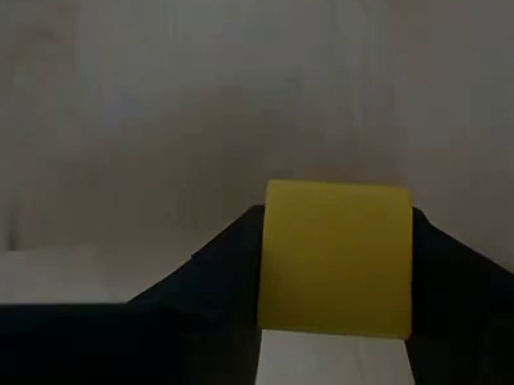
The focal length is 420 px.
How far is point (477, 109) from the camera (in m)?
0.127
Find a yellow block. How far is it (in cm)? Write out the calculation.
Position in the image: (337, 253)
Edges: (263, 253), (411, 263)
Apparent size = √((411 − 263)² + (263 − 253)²) = 148 px
Actual size ≈ 2.9 cm
Depth = focal length × actual size / apparent size = 420 × 2.9 / 148 = 8.2 cm
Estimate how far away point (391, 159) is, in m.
0.125
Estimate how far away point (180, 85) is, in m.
0.116
